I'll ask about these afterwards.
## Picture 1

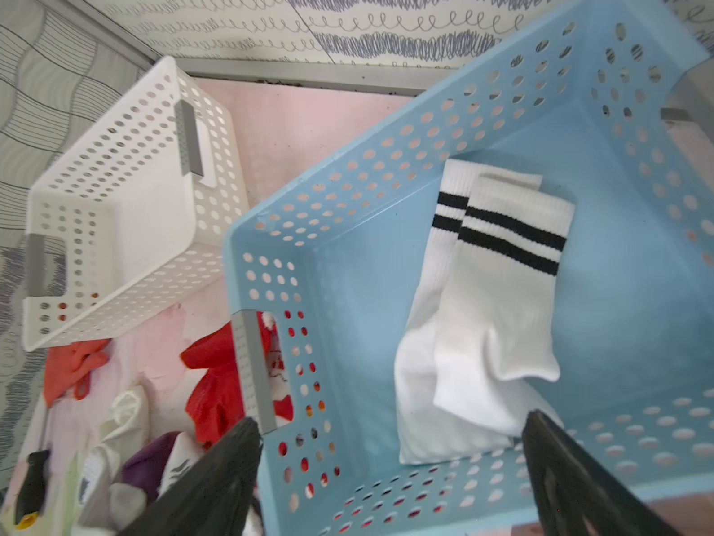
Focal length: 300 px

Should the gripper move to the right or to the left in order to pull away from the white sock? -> Left
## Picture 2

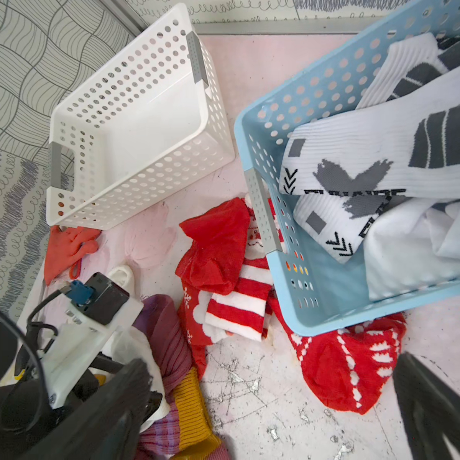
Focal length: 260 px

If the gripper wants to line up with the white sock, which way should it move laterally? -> Right
